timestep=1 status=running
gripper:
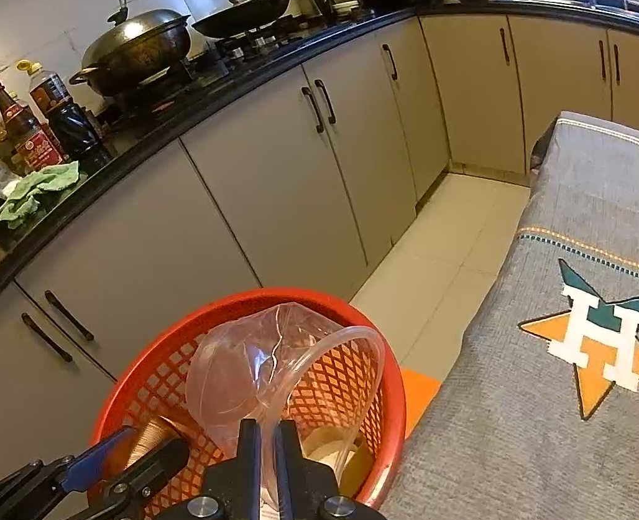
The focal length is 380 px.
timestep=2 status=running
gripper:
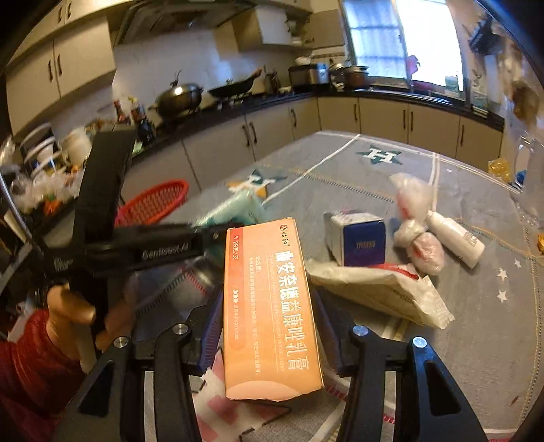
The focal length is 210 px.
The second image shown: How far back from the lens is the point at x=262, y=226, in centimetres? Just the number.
13.5

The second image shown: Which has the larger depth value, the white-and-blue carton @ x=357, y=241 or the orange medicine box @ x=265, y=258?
white-and-blue carton

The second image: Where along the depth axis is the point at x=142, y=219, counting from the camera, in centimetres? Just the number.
44.8

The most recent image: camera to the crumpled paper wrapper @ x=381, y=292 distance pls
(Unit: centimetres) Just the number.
12.2

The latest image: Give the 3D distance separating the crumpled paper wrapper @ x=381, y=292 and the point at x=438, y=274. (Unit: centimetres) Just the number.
9.5

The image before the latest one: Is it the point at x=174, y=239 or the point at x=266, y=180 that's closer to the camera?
point at x=174, y=239

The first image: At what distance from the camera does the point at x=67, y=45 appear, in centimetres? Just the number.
82.8

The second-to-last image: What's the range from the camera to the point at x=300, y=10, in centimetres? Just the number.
144.1

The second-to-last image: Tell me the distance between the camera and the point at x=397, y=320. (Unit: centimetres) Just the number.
114.7

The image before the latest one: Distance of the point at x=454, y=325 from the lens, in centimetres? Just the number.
107.7

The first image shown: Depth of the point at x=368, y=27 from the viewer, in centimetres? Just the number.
102.6

